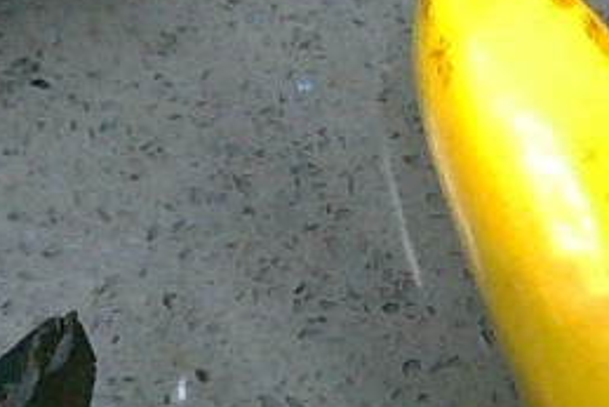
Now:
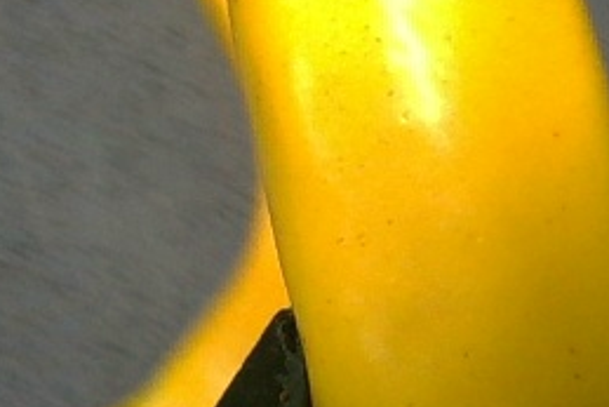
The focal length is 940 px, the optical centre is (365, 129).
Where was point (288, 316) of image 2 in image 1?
on the gripper
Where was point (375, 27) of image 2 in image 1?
moved
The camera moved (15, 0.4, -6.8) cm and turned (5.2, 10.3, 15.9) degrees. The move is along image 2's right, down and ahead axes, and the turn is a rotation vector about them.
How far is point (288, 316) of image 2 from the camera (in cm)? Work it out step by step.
In image 1: it moves with the camera, so can't triangulate
Depth ≈ 9.3 cm
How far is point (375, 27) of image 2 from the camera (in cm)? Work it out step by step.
In image 1: it moved, so can't triangulate
Depth ≈ 8.1 cm
